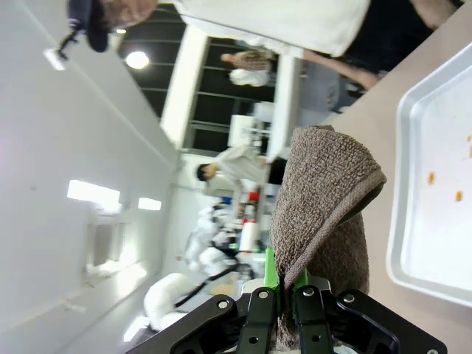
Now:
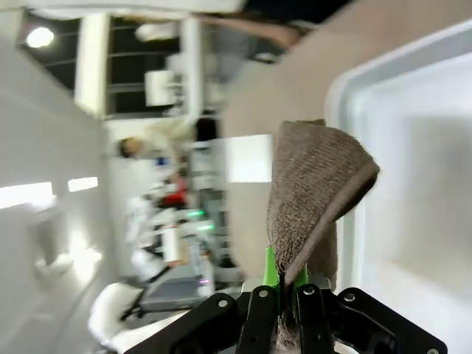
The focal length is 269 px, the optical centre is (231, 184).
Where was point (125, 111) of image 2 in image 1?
[203, 148]
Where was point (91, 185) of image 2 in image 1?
[154, 208]
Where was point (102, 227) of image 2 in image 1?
[154, 249]
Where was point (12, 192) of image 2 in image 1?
[85, 185]
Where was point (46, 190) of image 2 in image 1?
[115, 196]
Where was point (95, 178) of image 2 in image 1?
[159, 203]
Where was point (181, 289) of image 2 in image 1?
hidden
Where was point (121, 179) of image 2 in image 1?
[184, 211]
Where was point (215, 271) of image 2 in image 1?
hidden
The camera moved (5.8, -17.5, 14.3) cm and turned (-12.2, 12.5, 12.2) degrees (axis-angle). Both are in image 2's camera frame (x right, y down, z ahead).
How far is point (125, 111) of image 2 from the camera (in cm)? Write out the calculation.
Same point in image 1: (203, 148)
Lens distortion: too large to triangulate
Depth by eye ≈ 567.6 cm
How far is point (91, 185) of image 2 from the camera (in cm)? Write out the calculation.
Same point in image 1: (154, 208)
Lens distortion: too large to triangulate
Depth by eye ≈ 445.7 cm
